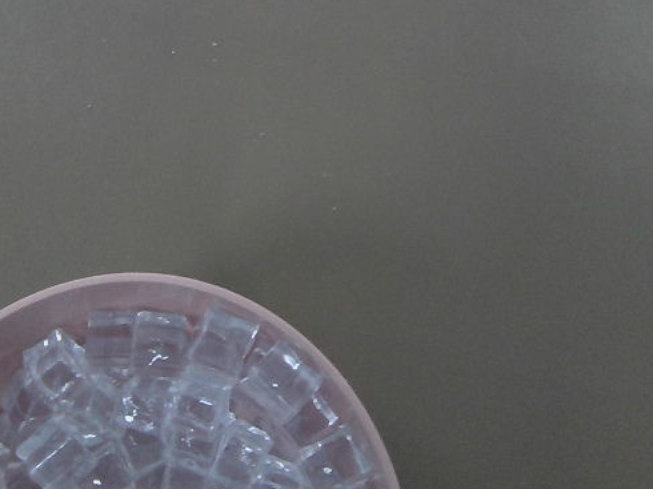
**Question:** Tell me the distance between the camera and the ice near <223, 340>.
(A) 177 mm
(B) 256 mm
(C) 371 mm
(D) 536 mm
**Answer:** B

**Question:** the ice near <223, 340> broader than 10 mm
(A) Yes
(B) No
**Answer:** A

